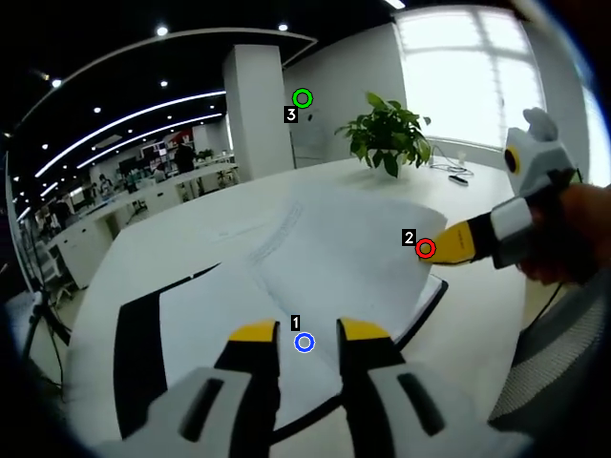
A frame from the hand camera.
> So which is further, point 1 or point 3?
Point 3 is further away.
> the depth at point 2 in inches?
About 5.6 in from the camera.
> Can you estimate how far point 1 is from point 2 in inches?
Just about 6.0 in.
